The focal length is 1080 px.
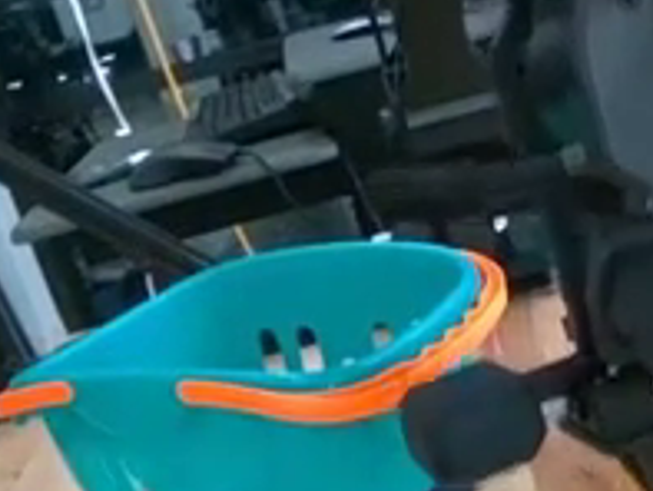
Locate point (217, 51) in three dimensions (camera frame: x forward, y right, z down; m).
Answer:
(3.571, -0.331, -0.609)

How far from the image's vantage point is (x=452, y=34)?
672 millimetres

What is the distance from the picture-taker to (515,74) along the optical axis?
0.311 meters

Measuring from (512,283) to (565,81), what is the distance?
483mm

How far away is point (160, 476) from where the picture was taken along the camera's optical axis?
0.505 m

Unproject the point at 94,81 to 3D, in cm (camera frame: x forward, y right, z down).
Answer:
(362.5, -72.2, -51.4)

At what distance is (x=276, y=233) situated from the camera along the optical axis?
3.981 feet

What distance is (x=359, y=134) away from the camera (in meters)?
1.161

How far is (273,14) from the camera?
3.537 m

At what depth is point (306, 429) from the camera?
1.487 ft

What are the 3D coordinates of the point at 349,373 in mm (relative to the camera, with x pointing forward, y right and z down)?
(446, 11, 53)

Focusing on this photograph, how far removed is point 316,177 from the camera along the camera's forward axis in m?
1.184

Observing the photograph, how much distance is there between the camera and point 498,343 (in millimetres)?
681
